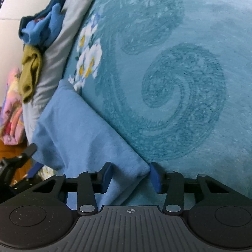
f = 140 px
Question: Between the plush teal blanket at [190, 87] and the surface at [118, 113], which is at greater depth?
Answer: In this photo, of the plush teal blanket at [190, 87] and the surface at [118, 113], the more distant one is the surface at [118, 113].

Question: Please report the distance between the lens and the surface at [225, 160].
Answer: Relative to the camera, the surface at [225, 160] sits at a depth of 98 millimetres.

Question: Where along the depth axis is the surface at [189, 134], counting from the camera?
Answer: The surface at [189, 134] sits 124 millimetres from the camera.

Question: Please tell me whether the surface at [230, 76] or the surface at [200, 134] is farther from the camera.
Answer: Between the surface at [230, 76] and the surface at [200, 134], the greater distance from the camera belongs to the surface at [200, 134].

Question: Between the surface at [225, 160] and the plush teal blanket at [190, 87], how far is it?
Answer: The distance from the plush teal blanket at [190, 87] to the surface at [225, 160] is 73 millimetres.

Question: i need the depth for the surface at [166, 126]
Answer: The surface at [166, 126] sits 143 millimetres from the camera.

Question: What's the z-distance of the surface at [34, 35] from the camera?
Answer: The camera's distance to the surface at [34, 35] comes out to 248 millimetres.

